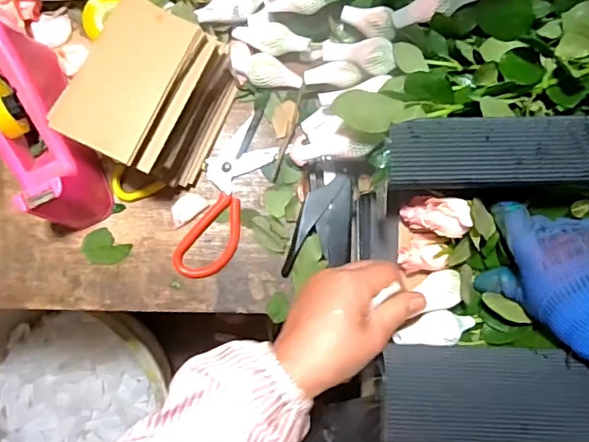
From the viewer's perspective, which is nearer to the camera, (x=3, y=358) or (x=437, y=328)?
(x=437, y=328)

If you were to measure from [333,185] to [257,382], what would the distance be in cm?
26.1

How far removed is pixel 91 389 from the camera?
1187mm

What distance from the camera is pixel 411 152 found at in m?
0.388

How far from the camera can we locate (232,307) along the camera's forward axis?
1.857 feet

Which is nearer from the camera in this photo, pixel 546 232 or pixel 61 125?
pixel 546 232

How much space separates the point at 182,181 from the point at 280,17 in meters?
0.206

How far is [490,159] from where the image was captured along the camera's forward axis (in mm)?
390

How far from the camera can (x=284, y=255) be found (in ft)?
1.844

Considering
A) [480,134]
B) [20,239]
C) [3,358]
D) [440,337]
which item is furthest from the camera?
[3,358]

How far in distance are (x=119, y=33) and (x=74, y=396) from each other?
38.86 inches

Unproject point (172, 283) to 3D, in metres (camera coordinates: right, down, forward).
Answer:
(-0.135, 0.070, 0.570)

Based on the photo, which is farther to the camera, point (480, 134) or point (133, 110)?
point (133, 110)

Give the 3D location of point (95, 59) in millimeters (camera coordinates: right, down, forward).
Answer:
(-181, -147, 472)

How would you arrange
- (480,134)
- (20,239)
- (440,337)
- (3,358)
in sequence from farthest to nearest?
(3,358)
(20,239)
(440,337)
(480,134)

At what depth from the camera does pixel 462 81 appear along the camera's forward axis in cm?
48.8

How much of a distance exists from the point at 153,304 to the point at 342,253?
0.217 meters

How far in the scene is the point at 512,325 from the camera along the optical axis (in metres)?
0.445

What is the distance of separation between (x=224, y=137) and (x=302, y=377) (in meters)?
0.314

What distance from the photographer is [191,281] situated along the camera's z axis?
573 mm

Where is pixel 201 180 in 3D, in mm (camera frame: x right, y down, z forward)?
(-103, -45, 573)

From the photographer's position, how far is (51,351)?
1.247m

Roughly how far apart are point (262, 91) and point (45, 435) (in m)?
1.051
